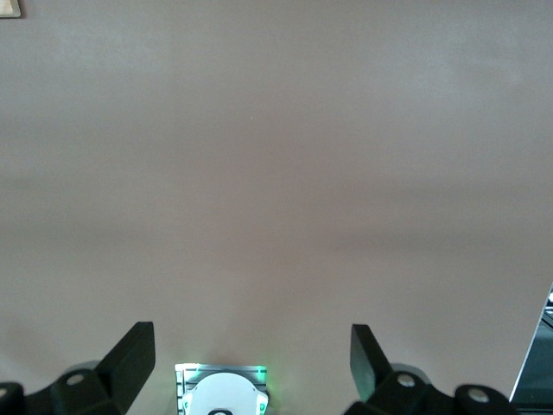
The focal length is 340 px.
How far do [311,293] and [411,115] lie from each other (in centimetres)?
37.9

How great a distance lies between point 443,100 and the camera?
0.56m

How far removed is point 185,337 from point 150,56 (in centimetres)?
53.6

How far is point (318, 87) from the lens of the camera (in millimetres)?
546

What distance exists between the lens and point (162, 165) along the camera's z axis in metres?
0.58

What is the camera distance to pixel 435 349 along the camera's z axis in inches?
28.46

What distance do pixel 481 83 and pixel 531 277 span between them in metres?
0.41

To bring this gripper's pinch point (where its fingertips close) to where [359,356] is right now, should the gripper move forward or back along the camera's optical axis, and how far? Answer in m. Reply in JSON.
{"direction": "back", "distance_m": 0.033}

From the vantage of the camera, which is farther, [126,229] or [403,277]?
[403,277]

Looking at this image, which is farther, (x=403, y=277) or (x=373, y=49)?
(x=403, y=277)

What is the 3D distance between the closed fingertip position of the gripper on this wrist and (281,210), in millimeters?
451

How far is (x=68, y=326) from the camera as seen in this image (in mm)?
677

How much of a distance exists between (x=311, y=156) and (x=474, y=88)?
294 mm

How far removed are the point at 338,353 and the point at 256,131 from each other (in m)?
0.49

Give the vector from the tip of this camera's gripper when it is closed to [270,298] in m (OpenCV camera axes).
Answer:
(-0.007, 0.120, 0.505)

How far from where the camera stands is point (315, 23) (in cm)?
51.6

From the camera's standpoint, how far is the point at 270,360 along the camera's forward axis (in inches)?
28.27

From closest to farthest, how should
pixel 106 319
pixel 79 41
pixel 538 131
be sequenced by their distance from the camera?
pixel 79 41, pixel 538 131, pixel 106 319

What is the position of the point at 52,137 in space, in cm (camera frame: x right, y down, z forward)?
(-38.2, -12.0, 55.8)

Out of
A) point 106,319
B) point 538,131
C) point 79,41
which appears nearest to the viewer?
point 79,41

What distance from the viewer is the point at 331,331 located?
699 mm

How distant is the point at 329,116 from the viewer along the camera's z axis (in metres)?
0.56

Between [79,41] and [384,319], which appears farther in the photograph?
[384,319]

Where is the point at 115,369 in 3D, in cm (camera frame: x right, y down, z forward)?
(-5.6, 5.5, 11.4)

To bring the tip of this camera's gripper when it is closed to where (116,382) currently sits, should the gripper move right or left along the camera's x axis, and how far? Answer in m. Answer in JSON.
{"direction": "left", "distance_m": 0.046}

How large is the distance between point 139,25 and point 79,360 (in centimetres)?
67.0

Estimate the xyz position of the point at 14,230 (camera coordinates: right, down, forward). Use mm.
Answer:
(-485, 40, 608)
